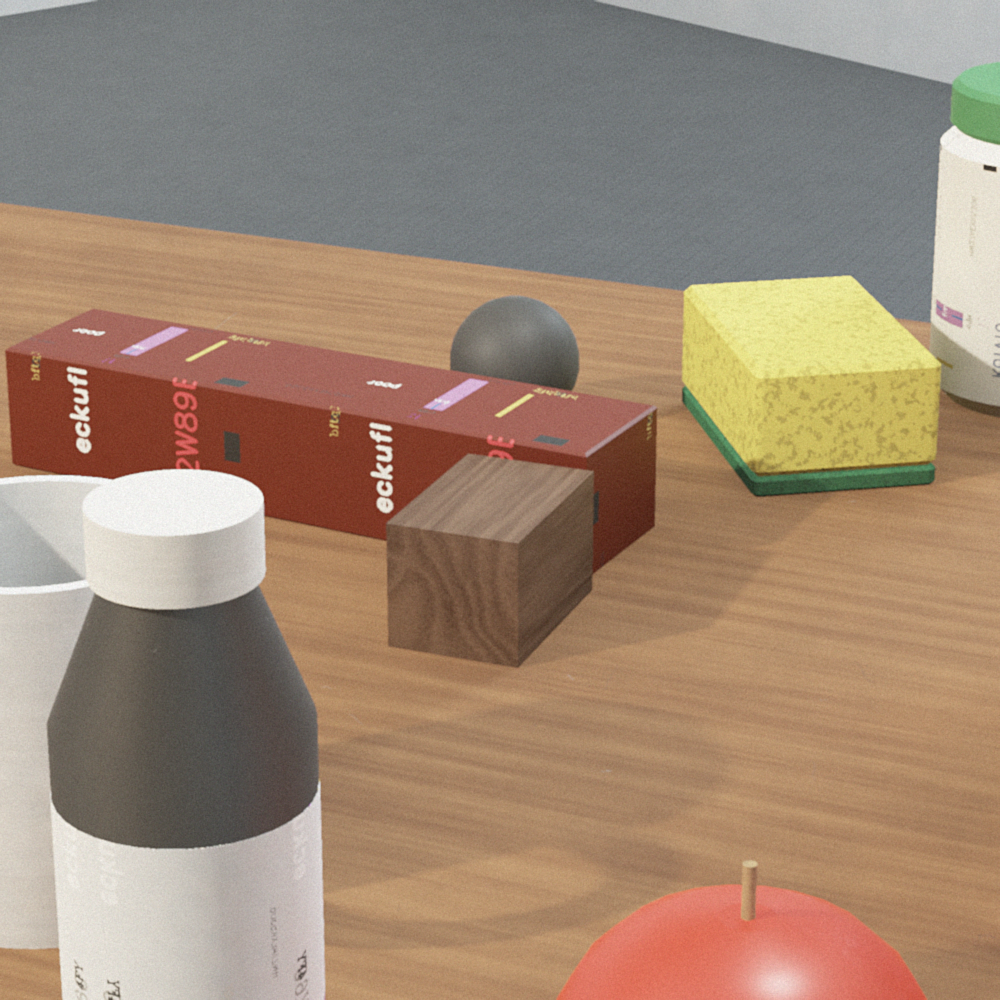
**the depth at the block near x=490, y=559?**
The z-distance from the camera to the block near x=490, y=559 is 74.3 centimetres.

**Where along the depth axis is the ball near x=517, y=344, counting from the camera?**
From the viewpoint of this photo, the ball near x=517, y=344 is 89.3 centimetres away.

**is the camera less than 40 centimetres away from point x=454, y=429
Write 1 for yes and 0 for no.**
0

**Estimate how far from the lens the box near x=309, y=422 is.**
Along the camera's viewing axis, the box near x=309, y=422 is 82.8 centimetres out.

**Distance of the box near x=309, y=422 relative to the ball near x=517, y=344?**
The distance separating the ball near x=517, y=344 and the box near x=309, y=422 is roughly 9.1 centimetres.

**Which of the sponge near x=809, y=386 or point x=732, y=161 is the shorter distance from the camera?**
Looking at the sponge near x=809, y=386 and point x=732, y=161, what sits nearer the lens is the sponge near x=809, y=386.

**Is it point x=15, y=487 or point x=692, y=298 that's closer to the camera?**
Between point x=15, y=487 and point x=692, y=298, the one more in the foreground is point x=15, y=487.

